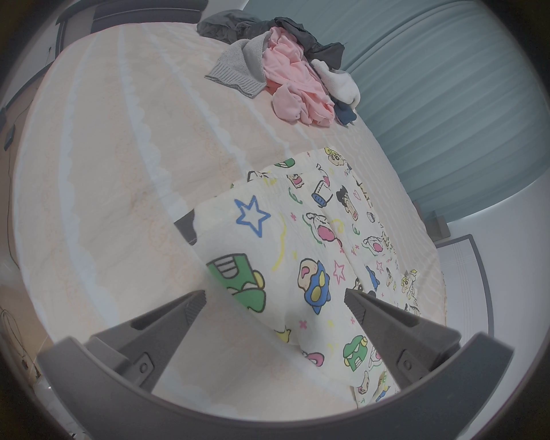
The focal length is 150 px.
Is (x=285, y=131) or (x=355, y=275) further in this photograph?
(x=285, y=131)

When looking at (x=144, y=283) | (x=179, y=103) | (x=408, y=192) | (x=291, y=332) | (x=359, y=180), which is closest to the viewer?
(x=144, y=283)

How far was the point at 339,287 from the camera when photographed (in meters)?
0.15

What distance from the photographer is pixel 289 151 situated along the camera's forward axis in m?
0.19

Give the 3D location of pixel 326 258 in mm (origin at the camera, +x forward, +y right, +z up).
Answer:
(149, 55, -41)

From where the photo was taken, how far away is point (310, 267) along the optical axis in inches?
4.71

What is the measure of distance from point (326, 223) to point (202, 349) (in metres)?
0.17

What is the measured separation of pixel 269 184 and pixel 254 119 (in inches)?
5.17

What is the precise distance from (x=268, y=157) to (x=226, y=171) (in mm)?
59

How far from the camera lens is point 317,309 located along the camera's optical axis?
4.75 inches

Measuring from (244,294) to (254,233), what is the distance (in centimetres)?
4.3

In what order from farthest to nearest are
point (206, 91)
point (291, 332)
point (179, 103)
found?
point (206, 91), point (179, 103), point (291, 332)

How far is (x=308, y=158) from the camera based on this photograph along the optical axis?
20.7 centimetres

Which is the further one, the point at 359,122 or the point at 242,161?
the point at 359,122

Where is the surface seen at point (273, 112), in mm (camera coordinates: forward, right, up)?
(215, -3, 181)

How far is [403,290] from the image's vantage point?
0.28 metres

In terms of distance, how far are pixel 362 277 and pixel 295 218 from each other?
14.1cm

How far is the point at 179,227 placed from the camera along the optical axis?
0.292 ft

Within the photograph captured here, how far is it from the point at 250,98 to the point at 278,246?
23.6 centimetres

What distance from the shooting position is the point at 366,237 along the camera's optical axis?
22.5 cm

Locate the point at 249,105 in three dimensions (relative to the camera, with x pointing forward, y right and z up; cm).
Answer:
(18.7, -3.9, 17.3)

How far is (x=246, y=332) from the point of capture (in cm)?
9.3

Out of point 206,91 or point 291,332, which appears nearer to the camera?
point 291,332
